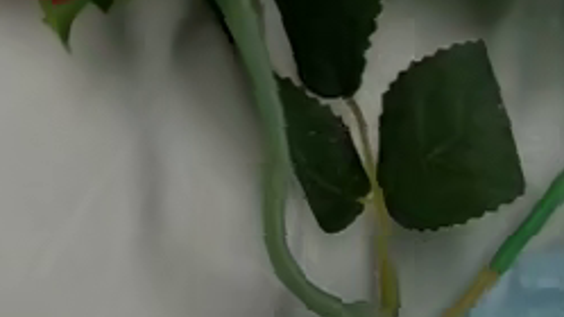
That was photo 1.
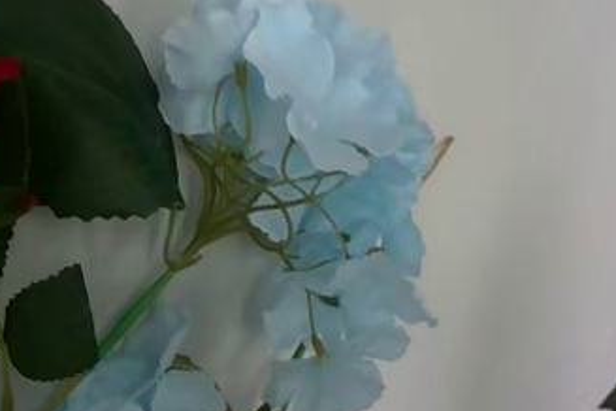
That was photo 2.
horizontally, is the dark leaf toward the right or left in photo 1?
right

